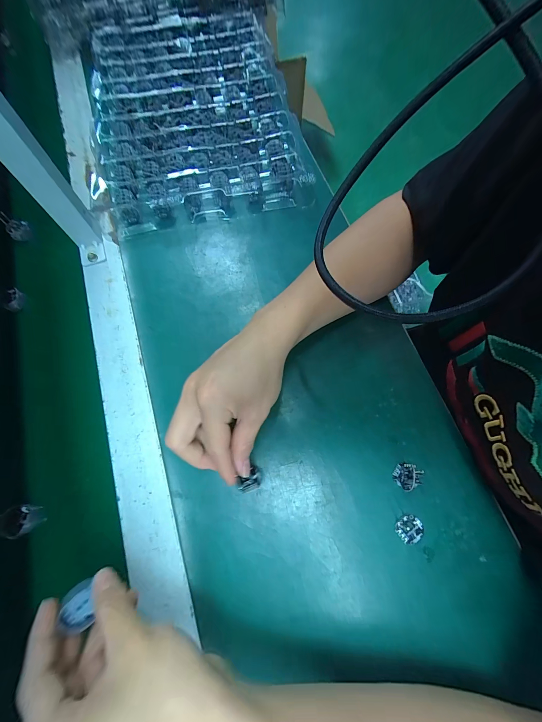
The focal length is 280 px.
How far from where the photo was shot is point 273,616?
0.786 feet

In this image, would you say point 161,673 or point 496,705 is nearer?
point 161,673

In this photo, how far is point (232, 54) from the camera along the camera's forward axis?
47.2 centimetres

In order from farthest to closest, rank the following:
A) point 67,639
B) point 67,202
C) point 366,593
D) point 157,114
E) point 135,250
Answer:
1. point 157,114
2. point 135,250
3. point 67,202
4. point 366,593
5. point 67,639

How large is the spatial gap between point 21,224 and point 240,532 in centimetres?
49.5

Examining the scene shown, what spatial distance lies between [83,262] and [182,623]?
1.360 feet

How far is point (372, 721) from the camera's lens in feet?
0.55

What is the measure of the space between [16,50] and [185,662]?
991mm

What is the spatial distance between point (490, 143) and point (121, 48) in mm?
631

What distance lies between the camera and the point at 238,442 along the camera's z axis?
226 mm

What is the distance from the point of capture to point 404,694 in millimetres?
187

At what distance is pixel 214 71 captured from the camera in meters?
0.46

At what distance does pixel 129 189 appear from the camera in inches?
15.10

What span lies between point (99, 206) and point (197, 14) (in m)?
0.43

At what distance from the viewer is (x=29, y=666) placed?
16.2cm

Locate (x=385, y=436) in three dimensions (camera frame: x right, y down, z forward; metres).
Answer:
(0.119, 0.080, 0.286)

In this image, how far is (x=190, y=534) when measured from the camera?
0.26 meters

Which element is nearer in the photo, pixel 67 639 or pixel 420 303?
pixel 67 639

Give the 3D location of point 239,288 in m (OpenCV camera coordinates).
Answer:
(-0.040, -0.088, 0.351)

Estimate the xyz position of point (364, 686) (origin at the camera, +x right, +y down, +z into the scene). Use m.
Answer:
(0.068, 0.237, 0.190)

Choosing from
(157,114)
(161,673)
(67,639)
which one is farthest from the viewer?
(157,114)

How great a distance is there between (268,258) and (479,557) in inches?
15.25

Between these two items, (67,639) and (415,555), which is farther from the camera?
(415,555)
